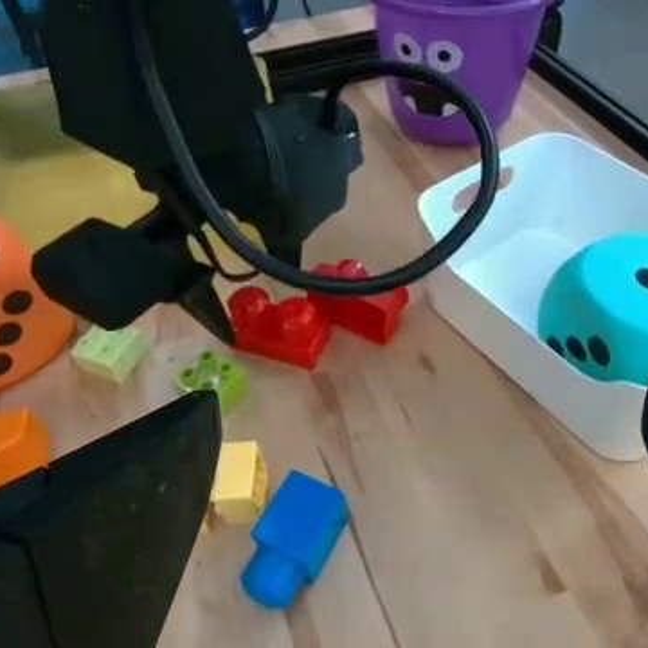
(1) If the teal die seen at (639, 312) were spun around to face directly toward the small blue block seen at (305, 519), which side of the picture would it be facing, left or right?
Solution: left
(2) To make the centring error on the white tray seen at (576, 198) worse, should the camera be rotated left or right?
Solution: left
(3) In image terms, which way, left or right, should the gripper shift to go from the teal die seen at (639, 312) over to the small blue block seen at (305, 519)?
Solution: left
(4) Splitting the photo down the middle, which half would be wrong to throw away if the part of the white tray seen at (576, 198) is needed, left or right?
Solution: right
